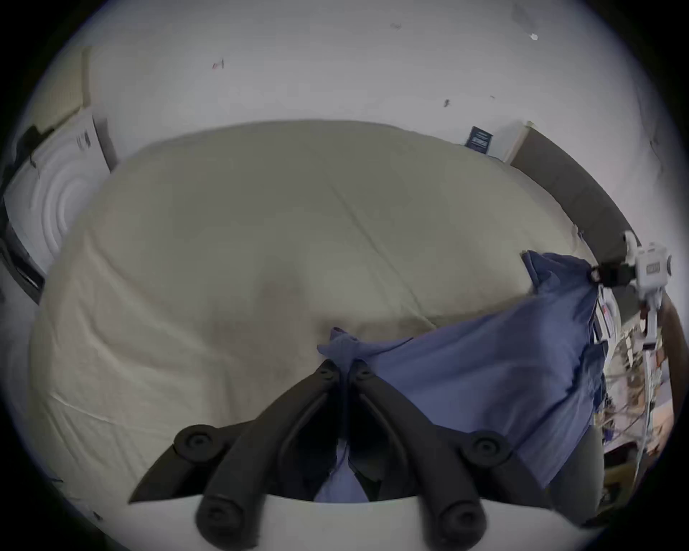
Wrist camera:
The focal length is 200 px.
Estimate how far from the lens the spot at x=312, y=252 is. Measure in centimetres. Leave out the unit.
24.6

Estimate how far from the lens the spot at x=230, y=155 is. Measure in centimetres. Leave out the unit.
38.5

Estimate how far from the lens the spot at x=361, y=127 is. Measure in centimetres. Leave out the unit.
63.3

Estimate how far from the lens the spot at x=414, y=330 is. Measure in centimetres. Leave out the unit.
20.9

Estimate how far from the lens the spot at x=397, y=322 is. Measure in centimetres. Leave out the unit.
21.1

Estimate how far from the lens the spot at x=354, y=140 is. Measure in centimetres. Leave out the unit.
51.3

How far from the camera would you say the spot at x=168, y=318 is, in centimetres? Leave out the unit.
16.9

